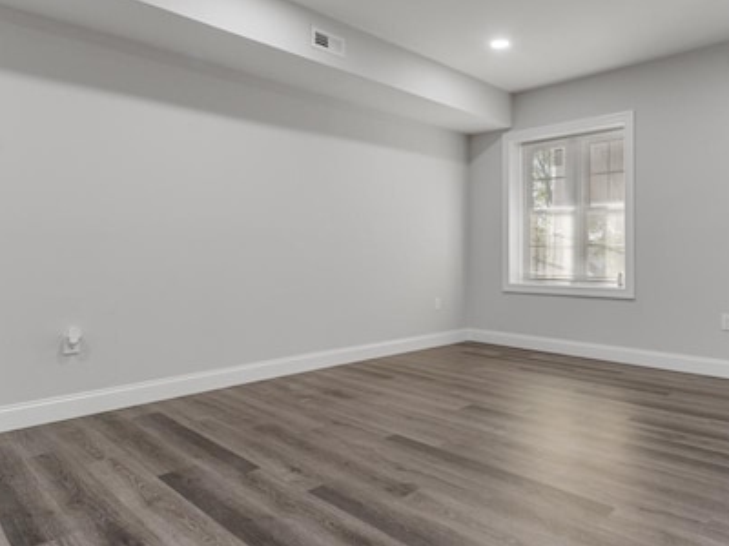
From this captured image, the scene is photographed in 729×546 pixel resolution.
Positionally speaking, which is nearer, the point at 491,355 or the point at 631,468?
the point at 631,468

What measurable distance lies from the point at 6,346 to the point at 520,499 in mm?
2823

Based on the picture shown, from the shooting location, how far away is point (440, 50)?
441 cm

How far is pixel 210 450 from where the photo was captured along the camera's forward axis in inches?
112

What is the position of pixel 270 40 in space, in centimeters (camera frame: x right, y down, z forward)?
(-60, -152, 358)

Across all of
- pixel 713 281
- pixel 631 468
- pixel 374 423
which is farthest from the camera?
pixel 713 281

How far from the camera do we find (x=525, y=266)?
18.8 ft

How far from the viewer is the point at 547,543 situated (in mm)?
1824

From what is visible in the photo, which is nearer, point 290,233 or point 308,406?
point 308,406

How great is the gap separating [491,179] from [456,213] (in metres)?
0.53

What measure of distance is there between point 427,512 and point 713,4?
3650 millimetres

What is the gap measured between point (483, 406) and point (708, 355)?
83.5 inches

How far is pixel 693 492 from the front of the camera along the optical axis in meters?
2.13

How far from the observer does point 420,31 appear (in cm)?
406

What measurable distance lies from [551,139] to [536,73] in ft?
2.36

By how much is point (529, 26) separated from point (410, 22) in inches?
34.6

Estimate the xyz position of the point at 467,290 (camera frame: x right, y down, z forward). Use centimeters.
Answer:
(116, 18, 608)

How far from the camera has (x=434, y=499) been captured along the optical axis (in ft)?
7.17

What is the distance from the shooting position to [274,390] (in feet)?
13.2

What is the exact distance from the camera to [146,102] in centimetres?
373

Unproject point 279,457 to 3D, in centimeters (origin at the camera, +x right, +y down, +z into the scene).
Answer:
(-38, 86, 271)

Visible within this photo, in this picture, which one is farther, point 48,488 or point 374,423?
point 374,423

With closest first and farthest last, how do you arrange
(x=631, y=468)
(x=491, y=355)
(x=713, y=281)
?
(x=631, y=468) < (x=713, y=281) < (x=491, y=355)
